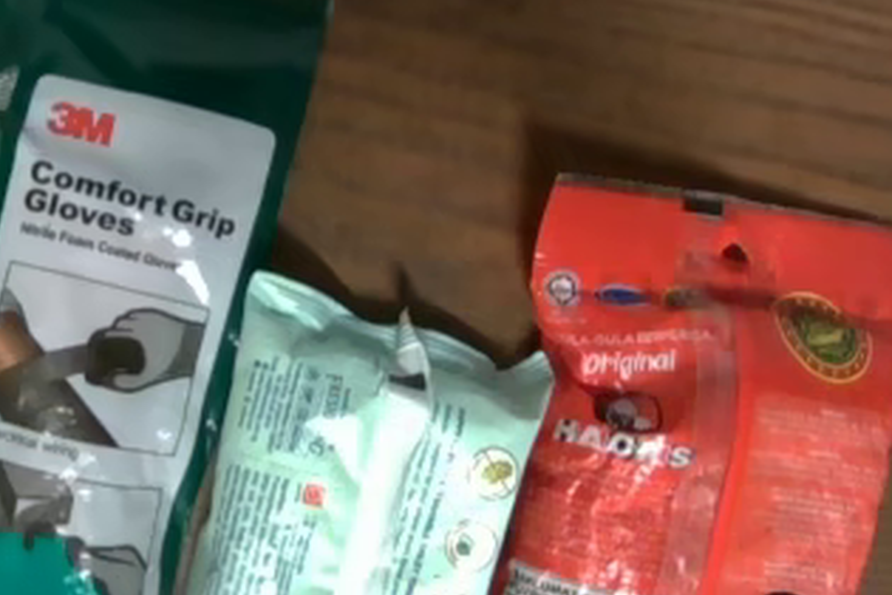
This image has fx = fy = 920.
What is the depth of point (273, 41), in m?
0.24
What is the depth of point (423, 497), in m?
0.23
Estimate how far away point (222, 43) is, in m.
0.24
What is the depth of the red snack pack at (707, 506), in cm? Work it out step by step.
Real size: about 8.8 cm
Endpoints: (531, 473), (871, 537)
Size in the image = sqrt((871 - 531)^2 + (537 - 473)^2) = 346 px
Depth = focal length * real size / size in the image = 920 * 8.8 / 346 = 23.4 cm
